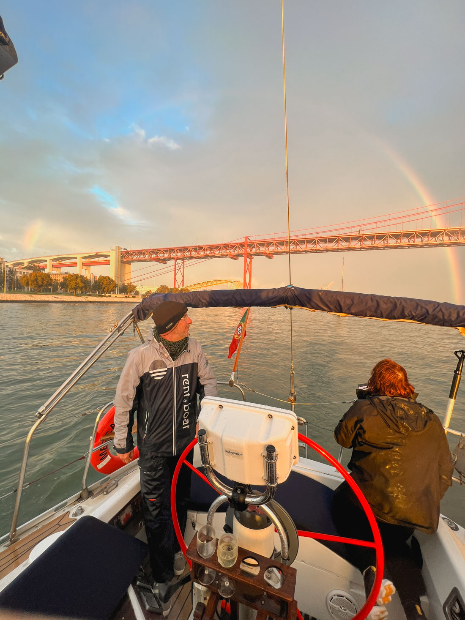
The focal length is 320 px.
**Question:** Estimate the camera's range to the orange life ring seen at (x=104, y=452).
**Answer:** About 2.83 metres

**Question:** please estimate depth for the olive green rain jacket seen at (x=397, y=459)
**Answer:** About 1.53 metres

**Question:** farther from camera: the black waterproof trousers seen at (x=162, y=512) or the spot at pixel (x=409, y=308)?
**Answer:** The spot at pixel (x=409, y=308)

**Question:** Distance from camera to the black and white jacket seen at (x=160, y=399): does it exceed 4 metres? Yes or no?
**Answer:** No

